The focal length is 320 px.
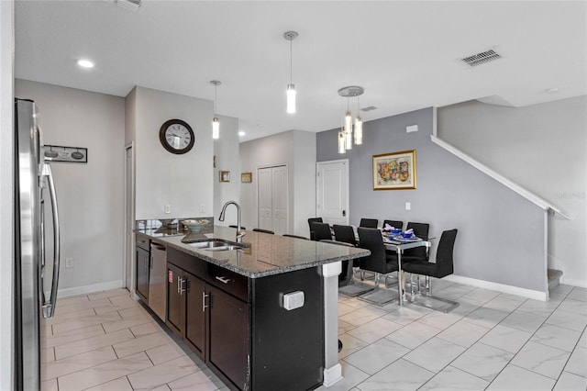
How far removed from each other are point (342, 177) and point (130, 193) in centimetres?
390

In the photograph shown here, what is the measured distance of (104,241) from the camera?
432 centimetres

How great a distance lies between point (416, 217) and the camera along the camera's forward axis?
525 centimetres

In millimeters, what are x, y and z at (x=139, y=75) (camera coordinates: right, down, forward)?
(-1766, -1376, 3637)

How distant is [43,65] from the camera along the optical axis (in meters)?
3.36

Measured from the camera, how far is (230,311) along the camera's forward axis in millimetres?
1934

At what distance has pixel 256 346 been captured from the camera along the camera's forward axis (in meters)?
1.79

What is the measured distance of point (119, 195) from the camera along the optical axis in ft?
14.5

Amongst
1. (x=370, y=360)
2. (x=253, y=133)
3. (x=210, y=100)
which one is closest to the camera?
(x=370, y=360)

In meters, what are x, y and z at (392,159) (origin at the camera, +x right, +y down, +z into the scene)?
(1.74, -0.64, 5.59)

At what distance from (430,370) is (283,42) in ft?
9.64

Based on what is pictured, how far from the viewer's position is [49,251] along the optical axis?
3.99 meters

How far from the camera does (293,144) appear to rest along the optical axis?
6676mm

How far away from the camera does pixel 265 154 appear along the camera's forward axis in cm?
745

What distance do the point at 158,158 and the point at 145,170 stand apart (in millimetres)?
229

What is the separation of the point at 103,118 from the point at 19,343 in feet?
12.8

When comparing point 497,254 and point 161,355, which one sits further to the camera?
point 497,254

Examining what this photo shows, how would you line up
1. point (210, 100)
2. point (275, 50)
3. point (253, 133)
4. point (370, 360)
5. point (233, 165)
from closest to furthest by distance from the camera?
point (370, 360), point (275, 50), point (210, 100), point (233, 165), point (253, 133)

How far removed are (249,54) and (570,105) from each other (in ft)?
15.4

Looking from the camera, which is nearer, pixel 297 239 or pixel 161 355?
pixel 161 355

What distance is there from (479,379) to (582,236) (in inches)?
146

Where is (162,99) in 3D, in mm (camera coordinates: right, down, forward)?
(-1722, -1263, 4168)
